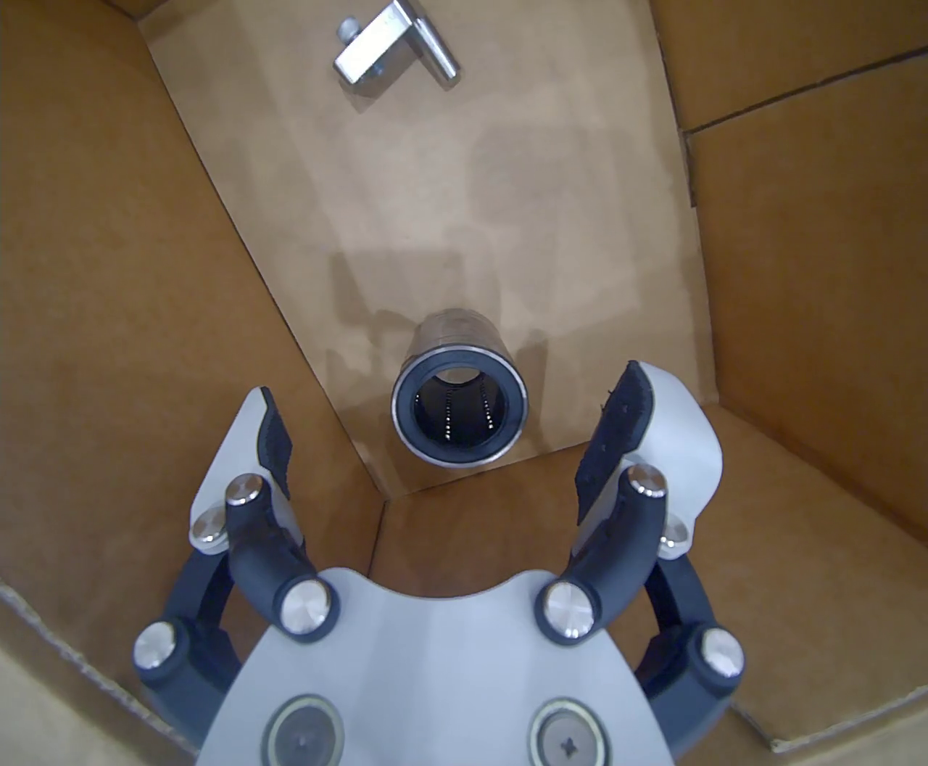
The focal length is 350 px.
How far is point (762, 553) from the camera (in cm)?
11.6
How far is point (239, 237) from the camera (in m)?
0.17
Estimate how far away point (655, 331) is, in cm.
18.6
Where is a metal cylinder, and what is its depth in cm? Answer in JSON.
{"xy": [459, 405], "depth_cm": 16.4}
